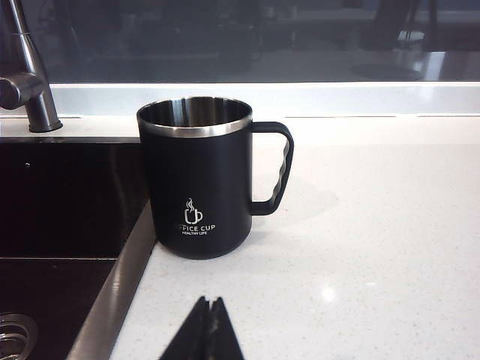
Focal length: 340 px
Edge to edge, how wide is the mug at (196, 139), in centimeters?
around 10.8 cm
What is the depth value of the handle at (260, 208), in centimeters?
around 28.1 cm
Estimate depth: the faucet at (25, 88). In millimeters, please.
around 473 mm
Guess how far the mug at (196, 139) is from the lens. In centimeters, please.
around 21.7 cm
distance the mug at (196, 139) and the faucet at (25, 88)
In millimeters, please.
around 386 mm
